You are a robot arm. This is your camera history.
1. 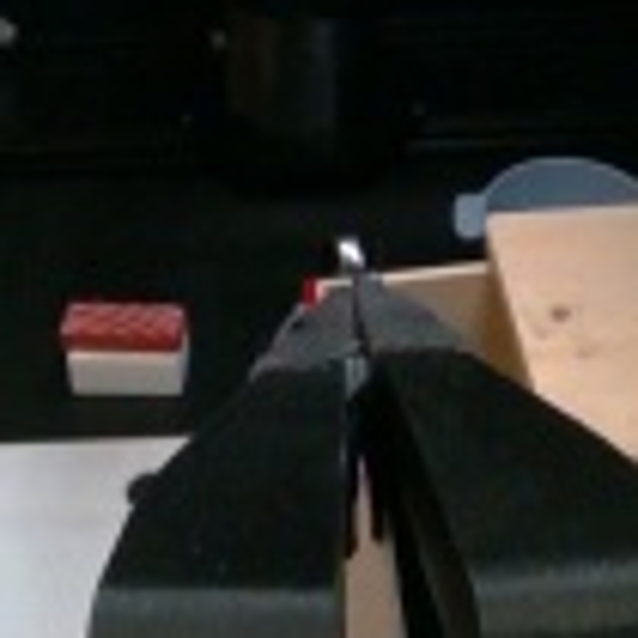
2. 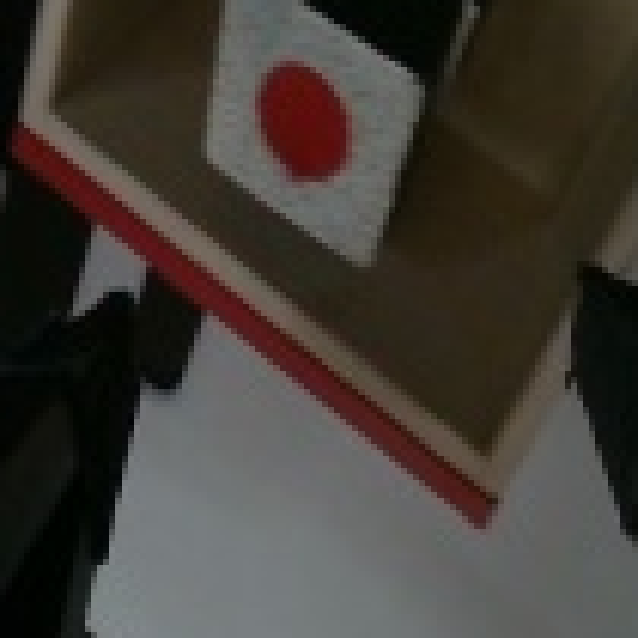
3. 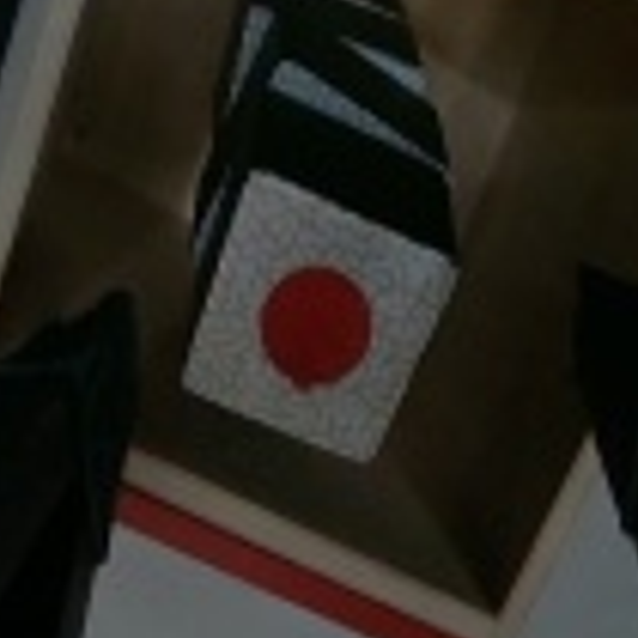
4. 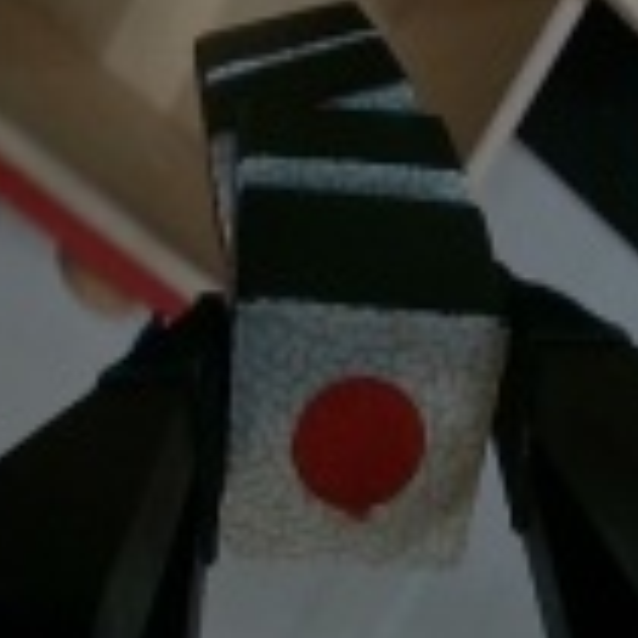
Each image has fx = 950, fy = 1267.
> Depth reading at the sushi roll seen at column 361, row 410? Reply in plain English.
Maybe 122 millimetres.
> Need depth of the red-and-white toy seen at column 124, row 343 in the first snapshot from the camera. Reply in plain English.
Looks like 571 millimetres.
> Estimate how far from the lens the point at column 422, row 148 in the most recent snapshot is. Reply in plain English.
About 147 millimetres from the camera.
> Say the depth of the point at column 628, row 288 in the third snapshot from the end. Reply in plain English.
That's 132 millimetres.
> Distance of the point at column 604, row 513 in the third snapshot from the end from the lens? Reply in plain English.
307 millimetres from the camera.
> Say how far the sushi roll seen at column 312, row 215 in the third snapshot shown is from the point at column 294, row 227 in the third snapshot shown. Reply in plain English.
I'd say 3 millimetres.
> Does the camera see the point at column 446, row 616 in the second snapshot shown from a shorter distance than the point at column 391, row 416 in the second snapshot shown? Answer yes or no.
no
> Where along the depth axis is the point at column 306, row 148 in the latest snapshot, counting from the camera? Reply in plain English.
143 millimetres or so.
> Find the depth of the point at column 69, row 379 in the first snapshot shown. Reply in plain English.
Maybe 582 millimetres.
